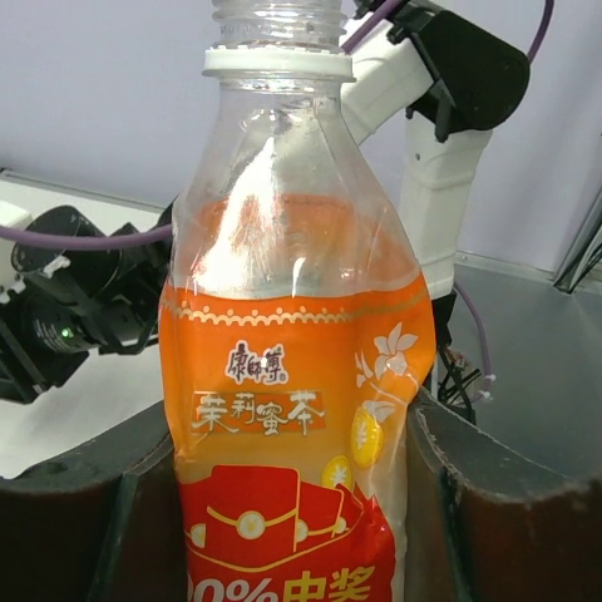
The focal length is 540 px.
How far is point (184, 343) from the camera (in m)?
0.09
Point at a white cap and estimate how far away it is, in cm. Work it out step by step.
Position in the image: (322, 63)
Edges: (206, 59), (352, 65)
Apparent size = sqrt((352 - 206)^2 + (65 - 59)^2) = 146 px
Real size ≈ 2.7 cm
Distance from the camera = focal length * real size / apparent size = 540 * 2.7 / 146 = 10.0 cm
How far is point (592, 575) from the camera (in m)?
0.03
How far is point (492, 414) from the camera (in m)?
0.67
